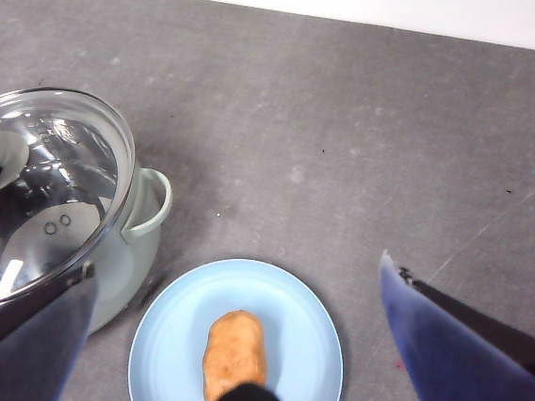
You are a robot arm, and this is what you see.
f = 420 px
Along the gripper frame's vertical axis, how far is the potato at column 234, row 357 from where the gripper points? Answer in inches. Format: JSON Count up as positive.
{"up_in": -7.7}
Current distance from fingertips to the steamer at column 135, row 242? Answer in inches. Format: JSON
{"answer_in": 11.4}
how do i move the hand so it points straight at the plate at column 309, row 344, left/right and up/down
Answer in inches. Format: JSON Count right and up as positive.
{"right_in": 2.7, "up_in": -8.8}
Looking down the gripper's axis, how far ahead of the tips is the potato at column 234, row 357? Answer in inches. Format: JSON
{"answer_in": 7.0}
